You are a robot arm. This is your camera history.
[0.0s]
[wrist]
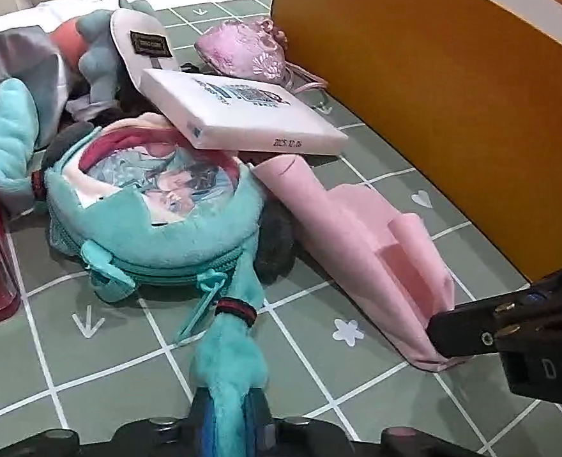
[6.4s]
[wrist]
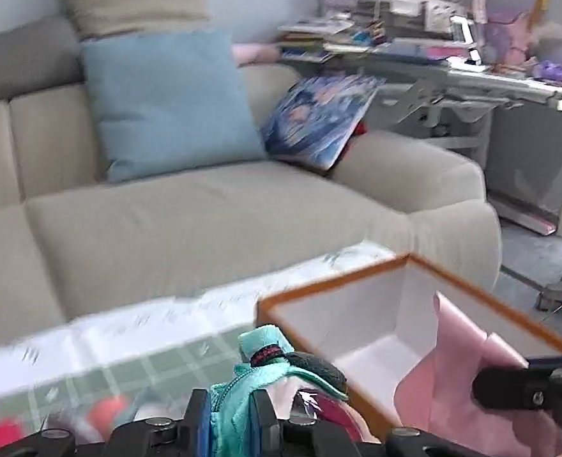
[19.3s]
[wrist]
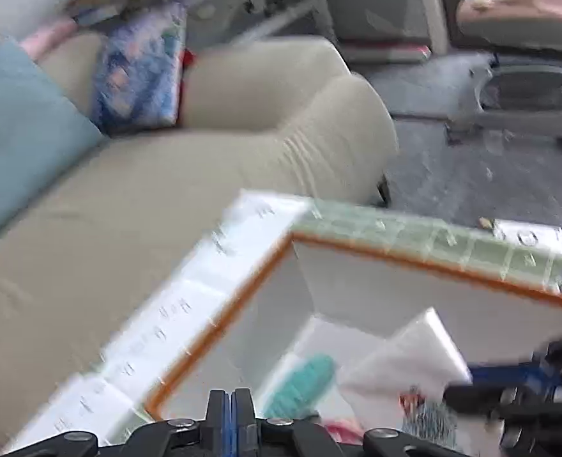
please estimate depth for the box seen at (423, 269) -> 0.372 meters.
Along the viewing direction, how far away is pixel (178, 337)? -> 0.536 meters.
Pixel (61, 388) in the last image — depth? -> 0.530 meters.
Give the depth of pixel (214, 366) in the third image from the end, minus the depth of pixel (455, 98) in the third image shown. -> -1.478 meters.
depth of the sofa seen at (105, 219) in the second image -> 0.875 meters.
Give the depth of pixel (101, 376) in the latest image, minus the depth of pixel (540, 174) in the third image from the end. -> 0.311 meters.
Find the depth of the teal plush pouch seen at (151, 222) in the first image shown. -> 0.171 meters.
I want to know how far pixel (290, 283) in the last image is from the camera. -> 0.457 meters.
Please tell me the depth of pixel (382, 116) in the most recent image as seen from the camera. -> 1.075 meters.
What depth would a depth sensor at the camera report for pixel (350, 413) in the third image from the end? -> 0.165 meters.
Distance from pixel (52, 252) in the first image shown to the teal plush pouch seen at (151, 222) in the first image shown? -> 0.060 meters.
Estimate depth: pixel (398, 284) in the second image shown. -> 0.542 meters.
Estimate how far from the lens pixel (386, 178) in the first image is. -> 0.268 meters.
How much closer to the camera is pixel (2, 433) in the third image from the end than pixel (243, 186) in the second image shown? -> 0.915 meters.
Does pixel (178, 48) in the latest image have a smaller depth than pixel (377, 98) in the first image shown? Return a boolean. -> False
